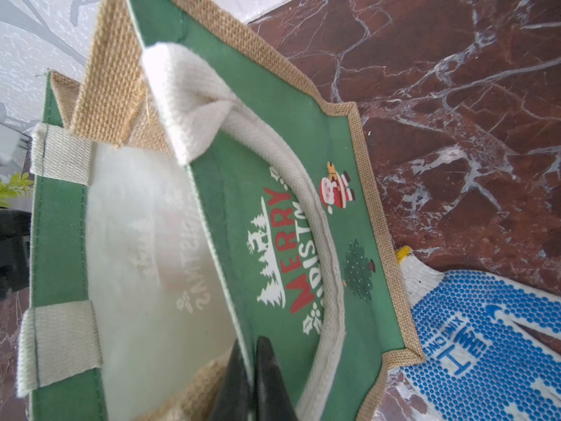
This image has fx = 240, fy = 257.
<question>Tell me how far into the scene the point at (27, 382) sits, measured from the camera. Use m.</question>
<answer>0.099 m.</answer>
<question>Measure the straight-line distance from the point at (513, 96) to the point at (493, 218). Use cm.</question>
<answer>13.0 cm.</answer>
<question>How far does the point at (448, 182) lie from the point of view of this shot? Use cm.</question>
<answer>28.4 cm.</answer>
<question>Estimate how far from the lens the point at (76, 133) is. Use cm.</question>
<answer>13.1 cm.</answer>
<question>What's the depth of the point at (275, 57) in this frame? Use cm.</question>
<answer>16.3 cm.</answer>
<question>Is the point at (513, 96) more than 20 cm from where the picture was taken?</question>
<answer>Yes.</answer>
